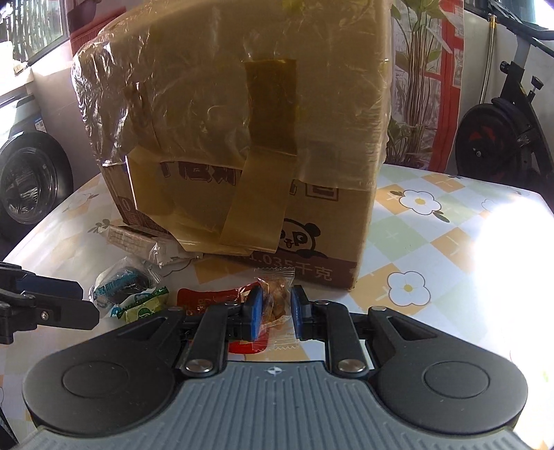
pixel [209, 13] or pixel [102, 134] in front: pixel [209, 13]
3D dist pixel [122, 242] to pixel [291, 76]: 21 cm
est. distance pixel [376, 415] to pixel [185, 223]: 13 cm
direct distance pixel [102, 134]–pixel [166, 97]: 11 cm
